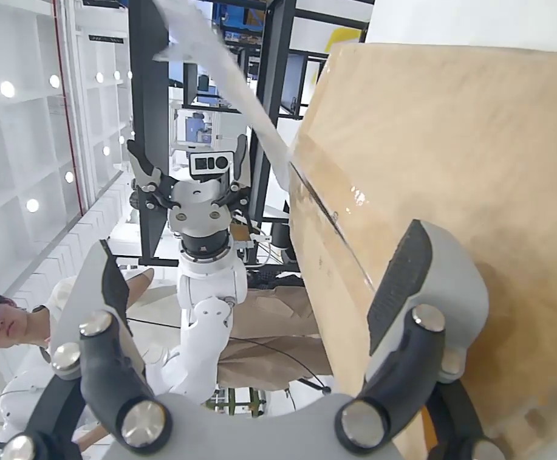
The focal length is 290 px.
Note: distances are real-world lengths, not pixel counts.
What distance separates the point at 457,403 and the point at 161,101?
0.925 m

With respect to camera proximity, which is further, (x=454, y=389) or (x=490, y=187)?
(x=490, y=187)

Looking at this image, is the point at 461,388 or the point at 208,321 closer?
the point at 461,388

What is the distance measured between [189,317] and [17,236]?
15.204 feet

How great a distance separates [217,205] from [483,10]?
36.0 cm

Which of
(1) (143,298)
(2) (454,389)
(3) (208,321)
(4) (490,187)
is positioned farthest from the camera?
(1) (143,298)

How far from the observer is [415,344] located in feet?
0.230

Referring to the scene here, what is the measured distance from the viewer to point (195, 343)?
45.0 centimetres

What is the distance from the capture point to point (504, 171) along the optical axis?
10.5cm

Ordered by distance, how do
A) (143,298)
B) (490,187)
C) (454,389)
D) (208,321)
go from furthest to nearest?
1. (143,298)
2. (208,321)
3. (490,187)
4. (454,389)

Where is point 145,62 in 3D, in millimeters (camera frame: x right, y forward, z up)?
(-316, 642, 386)

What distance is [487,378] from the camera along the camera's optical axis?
0.095 meters

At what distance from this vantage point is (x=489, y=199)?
0.110 meters

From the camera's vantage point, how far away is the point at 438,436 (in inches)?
3.14

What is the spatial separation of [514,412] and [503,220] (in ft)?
0.198

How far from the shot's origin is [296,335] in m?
0.899

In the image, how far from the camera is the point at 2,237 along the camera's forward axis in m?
3.414

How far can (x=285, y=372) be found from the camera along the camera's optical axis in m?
0.888

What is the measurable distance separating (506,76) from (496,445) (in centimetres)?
12.0

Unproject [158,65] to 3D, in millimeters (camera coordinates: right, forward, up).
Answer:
(-332, 750, 438)

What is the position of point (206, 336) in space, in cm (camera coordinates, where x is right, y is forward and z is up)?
(-11.0, 44.3, -16.3)

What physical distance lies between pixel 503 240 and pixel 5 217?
4.851 metres

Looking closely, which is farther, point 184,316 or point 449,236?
point 184,316
